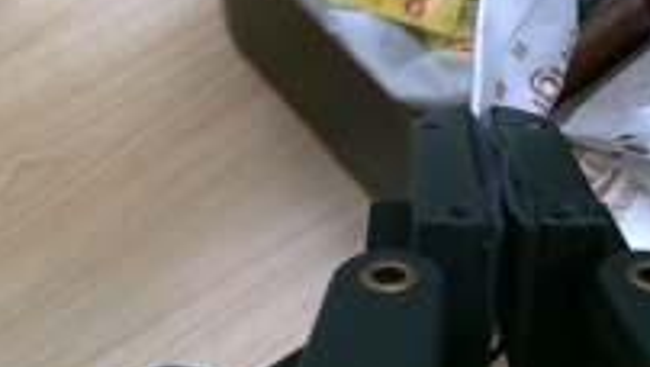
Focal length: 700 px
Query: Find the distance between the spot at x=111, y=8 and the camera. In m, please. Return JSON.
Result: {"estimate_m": 0.264}
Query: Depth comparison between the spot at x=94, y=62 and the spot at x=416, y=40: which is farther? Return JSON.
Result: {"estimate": "spot at x=94, y=62"}
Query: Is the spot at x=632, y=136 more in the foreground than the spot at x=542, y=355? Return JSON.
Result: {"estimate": false}
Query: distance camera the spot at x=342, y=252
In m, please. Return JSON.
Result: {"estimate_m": 0.217}
